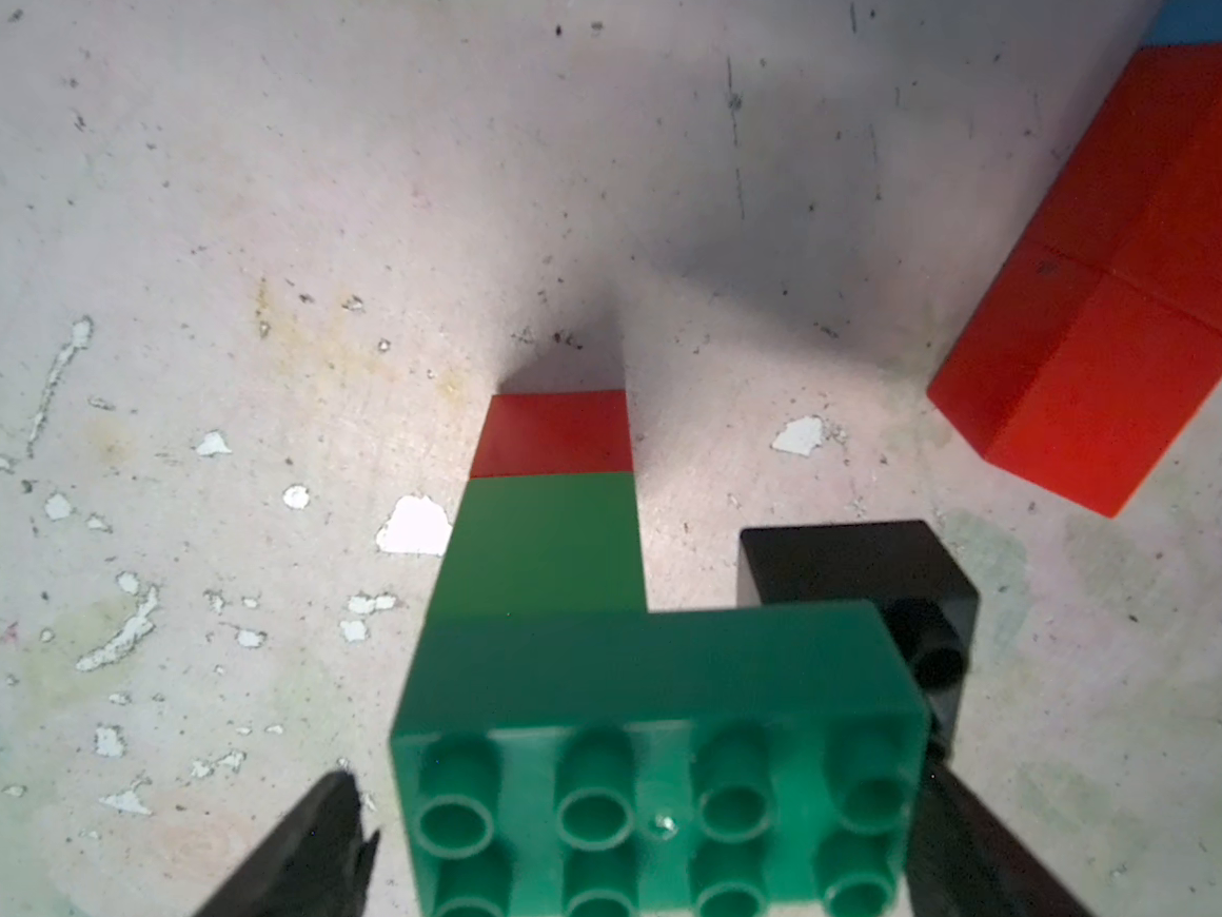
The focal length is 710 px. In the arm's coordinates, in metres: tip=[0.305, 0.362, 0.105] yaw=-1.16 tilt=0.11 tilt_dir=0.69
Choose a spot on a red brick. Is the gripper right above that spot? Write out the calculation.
Red brick: at (556, 432)
Where the gripper would land: (620, 796)
Error right in the image ≈ -0.016 m
Error up in the image ≈ 0.018 m
Image right, in the arm's axes = (cos(yaw), sin(yaw)) = (cos(-1.16), sin(-1.16)) = (0.399, -0.917)
Image up, in the arm's axes = (-sin(yaw), cos(yaw)) = (0.917, 0.399)
Move = error right × image right + error up × image up = -0.016 × (0.399, -0.917) + 0.018 × (0.917, 0.399) = (0.010, 0.022) m
Target = tip + move = (0.305, 0.362) + (0.010, 0.022) = (0.315, 0.384) m
Length of the move = √(0.010² + 0.022²) = 0.024 m
Lined up (within 0.02 m)? 0.024 ≥ 0.02, so no
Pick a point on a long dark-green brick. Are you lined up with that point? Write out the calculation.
Long dark-green brick: at (656, 777)
Where the gripper would land: (620, 796)
Error right in the image ≈ 0.004 m
Error up in the image ≈ 0.020 m
Image right, in the arm's axes = (cos(yaw), sin(yaw)) = (cos(-1.16), sin(-1.16)) = (0.399, -0.917)
Image up, in the arm's axes = (-sin(yaw), cos(yaw)) = (0.917, 0.399)
Move = error right × image right + error up × image up = 0.004 × (0.399, -0.917) + 0.020 × (0.917, 0.399) = (0.020, 0.004) m
Target = tip + move = (0.305, 0.362) + (0.020, 0.004) = (0.325, 0.366) m
Length of the move = √(0.020² + 0.004²) = 0.02040 m
Lined up (within 0.02 m)? 0.02040 ≥ 0.02, so no
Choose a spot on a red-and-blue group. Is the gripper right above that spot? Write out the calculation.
Red-and-blue group: at (1181, 250)
Where the gripper would land: (620, 796)
Error right in the image ≈ 0.099 m
Error up in the image ≈ 0.059 m
Image right, in the arm's axes = (cos(yaw), sin(yaw)) = (cos(-1.16), sin(-1.16)) = (0.399, -0.917)
Image up, in the arm's axes = (-sin(yaw), cos(yaw)) = (0.917, 0.399)
Move = error right × image right + error up × image up = 0.099 × (0.399, -0.917) + 0.059 × (0.917, 0.399) = (0.094, -0.067) m
Target = tip + move = (0.305, 0.362) + (0.094, -0.067) = (0.399, 0.295) m
Length of the move = √(0.094² + (-0.067)²) = 0.115 m
Lined up (within 0.02 m)? 0.115 ≥ 0.02, so no
